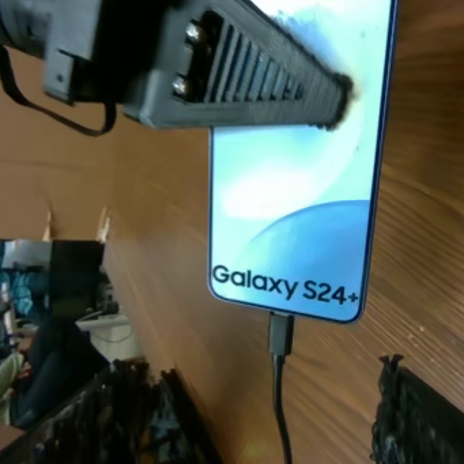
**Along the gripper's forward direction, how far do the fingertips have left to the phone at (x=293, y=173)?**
10.9 cm

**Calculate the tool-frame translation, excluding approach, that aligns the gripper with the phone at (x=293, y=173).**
1.1 cm to the right and 1.3 cm up

